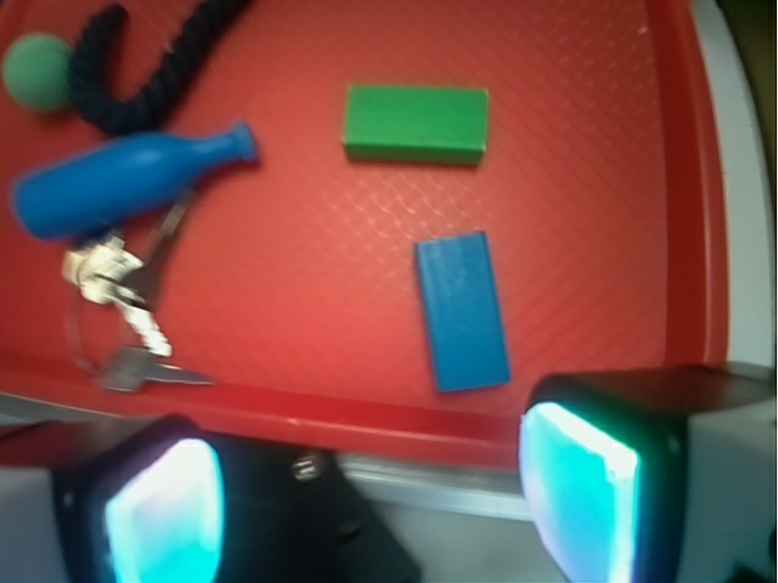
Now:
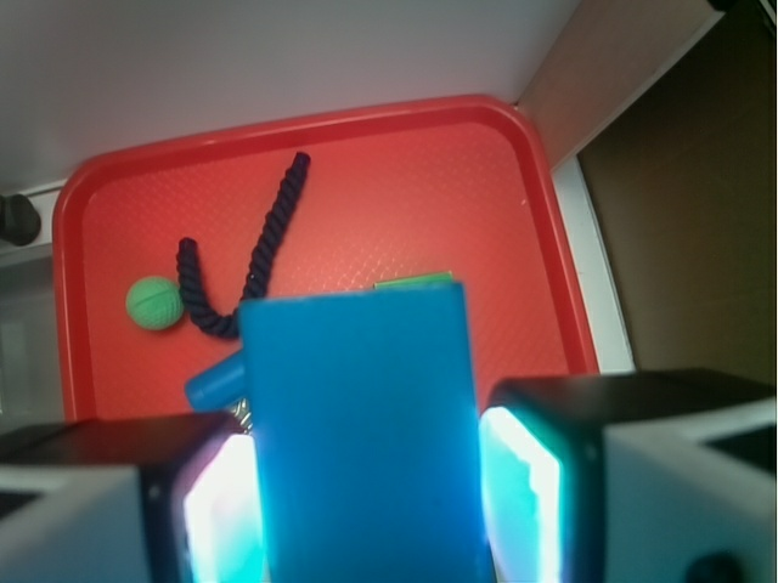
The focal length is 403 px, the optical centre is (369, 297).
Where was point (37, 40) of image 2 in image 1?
out of view
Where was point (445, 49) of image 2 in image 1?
out of view
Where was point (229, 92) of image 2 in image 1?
out of view
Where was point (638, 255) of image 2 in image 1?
out of view
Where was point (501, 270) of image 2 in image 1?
[581, 123]
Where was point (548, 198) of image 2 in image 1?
[686, 27]
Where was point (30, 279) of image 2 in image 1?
out of view
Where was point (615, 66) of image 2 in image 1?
out of view
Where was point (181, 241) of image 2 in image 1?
[106, 1]
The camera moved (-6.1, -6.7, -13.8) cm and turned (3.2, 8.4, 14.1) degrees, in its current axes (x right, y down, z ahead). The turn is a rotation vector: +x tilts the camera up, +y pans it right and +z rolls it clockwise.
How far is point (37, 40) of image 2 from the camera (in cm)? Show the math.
Same point in image 1: out of view, so can't triangulate
Depth ≈ 22.0 cm
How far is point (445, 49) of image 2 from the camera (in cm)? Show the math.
Same point in image 1: out of view, so can't triangulate
Depth ≈ 29.6 cm
